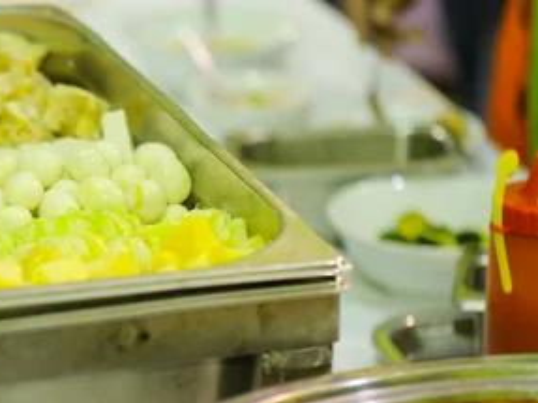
Query: Measure the straight-line distance from the white plate seen at (435, 207) to the metal food tray seen at (342, 160). Give it in m. Just the number.
Result: 0.17
Query: In this photo, does the white plate seen at (435, 207) lie less than 5 m from the point the shot was taken from? Answer yes or no.
Result: yes
Query: Compared with the surface at (169, 197), is the surface at (338, 210) farther from the camera? Answer yes or no.
Result: yes
Query: I'm trying to figure out how much farther back the metal food tray seen at (342, 160) is than the surface at (158, 358). Any idea, in m? Just the number.
Result: 0.83
Query: Need depth of the surface at (30, 94) from the camera. Give it in m. Just the number.
Result: 1.77
Query: Not the pixel distance, the real one: how far is the surface at (338, 210) from the surface at (169, 197), in m? Just the number.
Result: 0.43
